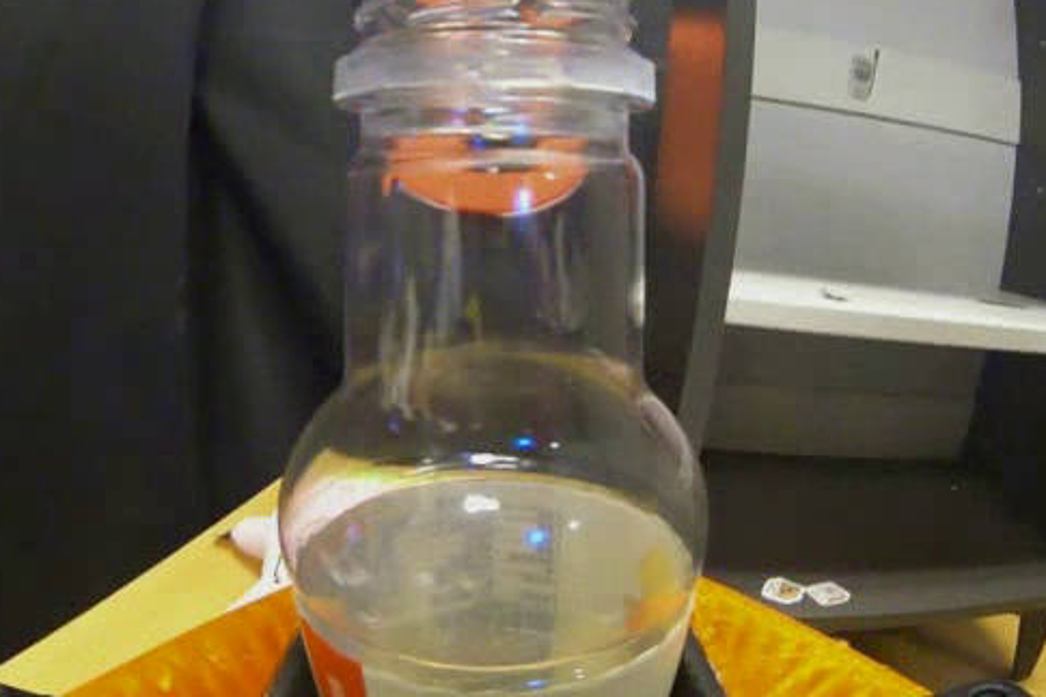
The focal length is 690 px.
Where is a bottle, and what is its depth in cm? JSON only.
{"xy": [494, 473], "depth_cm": 8.1}
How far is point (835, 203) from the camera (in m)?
0.523
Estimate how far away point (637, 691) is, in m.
0.083
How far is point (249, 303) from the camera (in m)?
0.816
